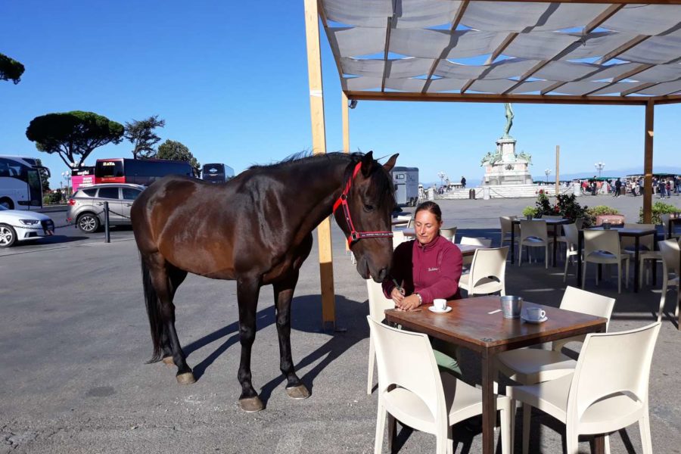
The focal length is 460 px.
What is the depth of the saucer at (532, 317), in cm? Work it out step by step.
Edge pixels: (520, 317), (547, 317)
Actual span: about 14.4 cm
Span in the image = 547 - 520 = 27 px
Distance from the camera = focal length * actual span / span in the image = 460 * 14.4 / 27 = 245.3 cm
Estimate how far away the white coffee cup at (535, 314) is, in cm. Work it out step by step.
Edge pixels: (527, 314), (546, 314)
Actual span: about 10.0 cm
Span in the image = 546 - 527 = 19 px
Distance from the camera = focal length * actual span / span in the image = 460 * 10.0 / 19 = 242.1 cm
